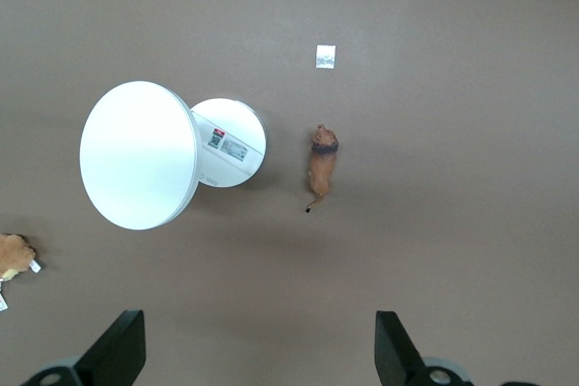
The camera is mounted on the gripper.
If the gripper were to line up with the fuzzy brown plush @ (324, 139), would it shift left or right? right
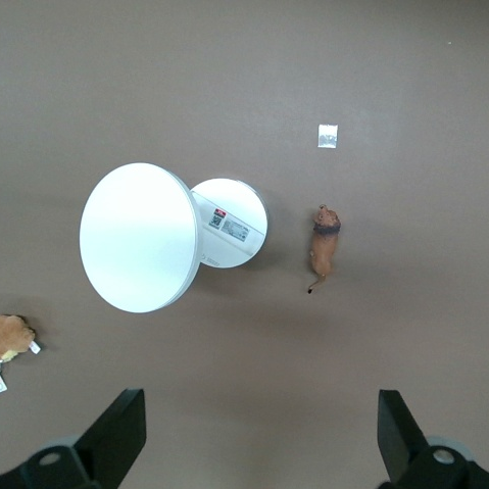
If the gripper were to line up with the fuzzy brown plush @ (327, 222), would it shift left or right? right
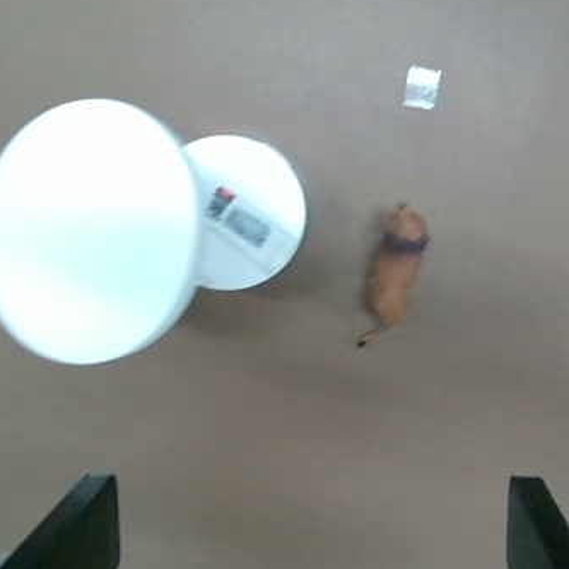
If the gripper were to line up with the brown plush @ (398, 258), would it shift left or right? right
